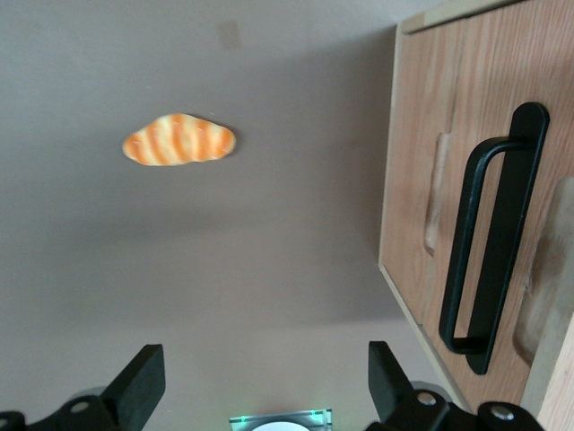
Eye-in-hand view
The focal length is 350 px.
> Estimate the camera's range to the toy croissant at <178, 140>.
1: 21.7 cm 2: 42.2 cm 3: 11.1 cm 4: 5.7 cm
2
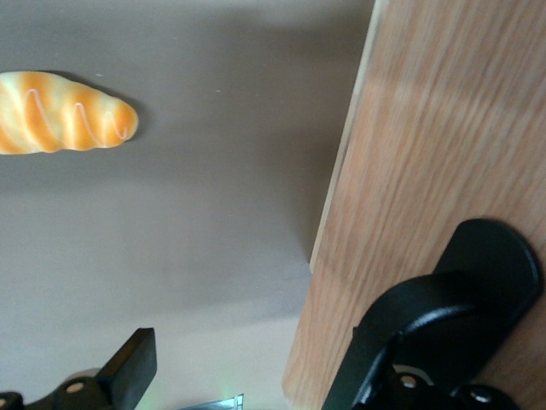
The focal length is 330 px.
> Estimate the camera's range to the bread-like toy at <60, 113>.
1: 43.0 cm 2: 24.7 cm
2
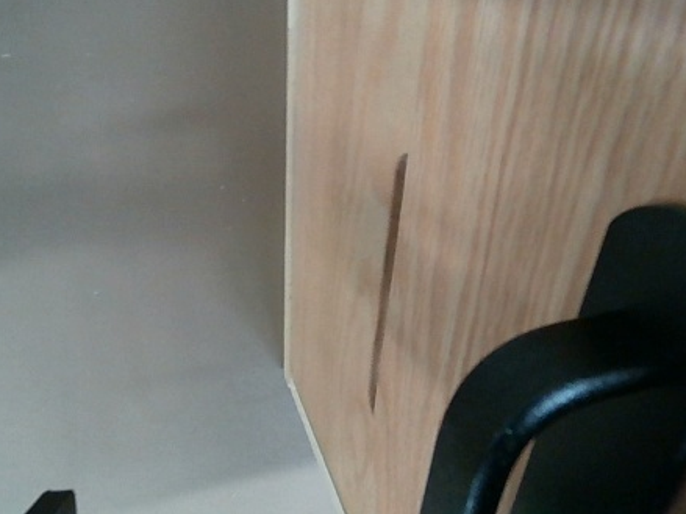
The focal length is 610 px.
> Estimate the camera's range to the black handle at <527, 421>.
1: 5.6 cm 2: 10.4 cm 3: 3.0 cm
2
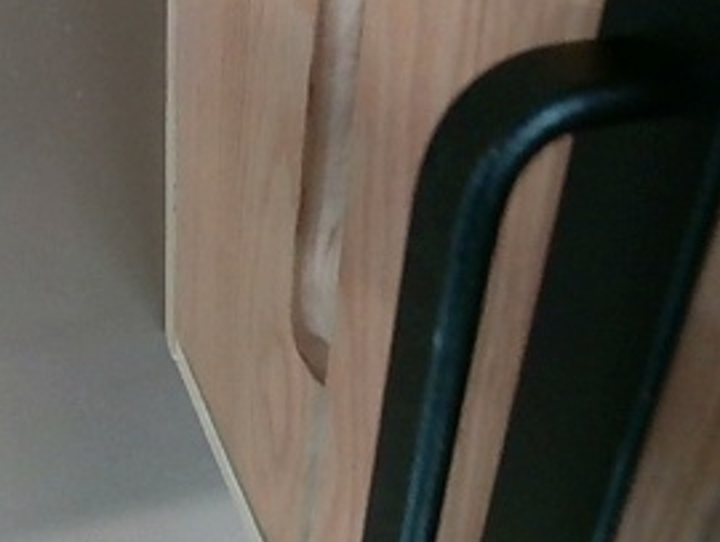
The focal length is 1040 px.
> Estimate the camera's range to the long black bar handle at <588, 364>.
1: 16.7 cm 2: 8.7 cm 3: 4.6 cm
1
